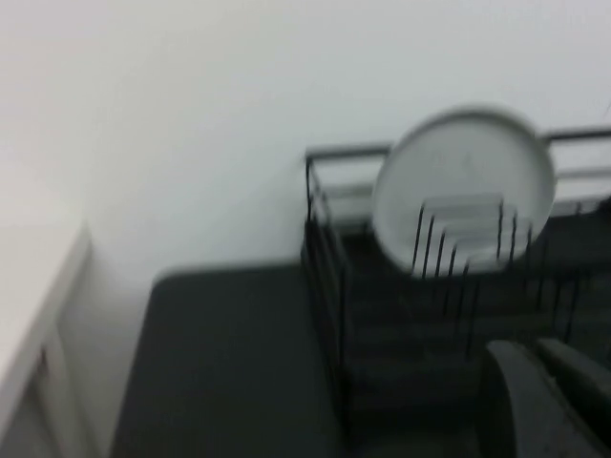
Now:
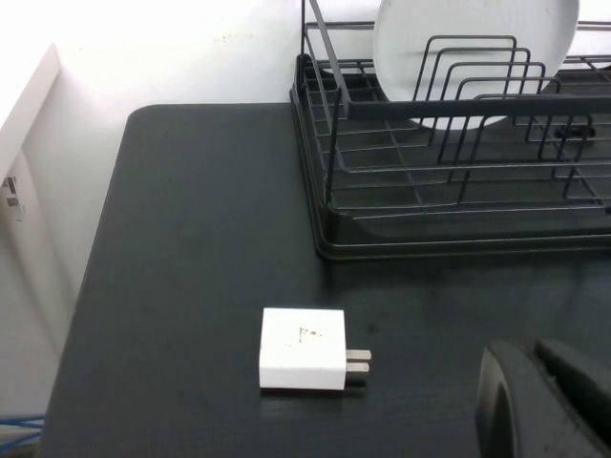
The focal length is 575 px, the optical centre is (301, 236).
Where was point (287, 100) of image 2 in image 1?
[299, 260]
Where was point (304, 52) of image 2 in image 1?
[310, 220]
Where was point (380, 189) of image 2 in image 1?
[390, 344]
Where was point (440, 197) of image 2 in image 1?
[448, 350]
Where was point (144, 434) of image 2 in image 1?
out of view
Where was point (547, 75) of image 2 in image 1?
[535, 231]
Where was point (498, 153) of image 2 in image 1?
[500, 301]
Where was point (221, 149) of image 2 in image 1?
[239, 311]
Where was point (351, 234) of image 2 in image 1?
[366, 393]
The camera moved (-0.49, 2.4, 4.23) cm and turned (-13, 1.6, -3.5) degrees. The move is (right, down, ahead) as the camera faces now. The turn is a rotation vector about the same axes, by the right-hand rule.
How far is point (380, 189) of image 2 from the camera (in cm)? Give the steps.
Match in image 1: (390, 344)
Lens distortion: small
Without the rotation = (390, 344) rotated by (13, -1.6, 3.5) degrees = (370, 217)
Disparity in y = 217 − 189 = 28 px
Pixels from centre = 217 − 236 = -19 px
Depth = (focal length × move down − pixels from centre × move ahead) ÷ disparity = (575 × 2.4 − (-19) × 4.23) ÷ 28 = (1380 − (-80.37)) ÷ 28 = 1460.37 ÷ 28 = 52.2 cm
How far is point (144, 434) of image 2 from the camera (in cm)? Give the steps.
Match in image 1: out of view, so can't triangulate
Estimated depth ≈ 35.2 cm
